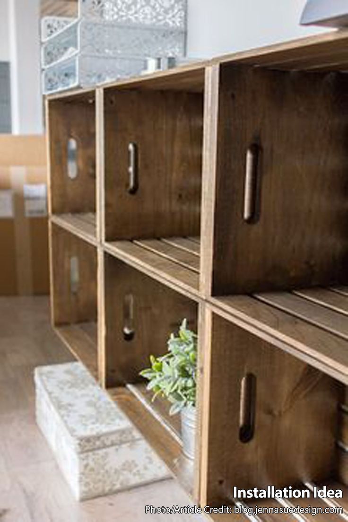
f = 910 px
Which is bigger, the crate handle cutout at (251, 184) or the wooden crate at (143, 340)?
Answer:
wooden crate
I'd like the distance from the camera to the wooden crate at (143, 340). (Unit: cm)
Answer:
169
